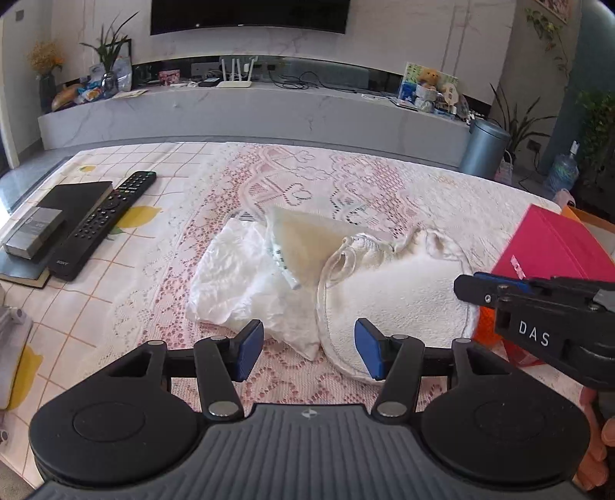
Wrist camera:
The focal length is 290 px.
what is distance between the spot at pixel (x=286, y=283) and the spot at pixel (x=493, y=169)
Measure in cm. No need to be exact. 177 cm
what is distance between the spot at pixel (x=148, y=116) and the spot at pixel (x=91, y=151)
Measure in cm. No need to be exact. 122 cm
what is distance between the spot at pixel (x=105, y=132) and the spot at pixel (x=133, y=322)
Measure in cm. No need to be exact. 189 cm
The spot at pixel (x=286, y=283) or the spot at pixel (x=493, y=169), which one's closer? The spot at pixel (x=286, y=283)
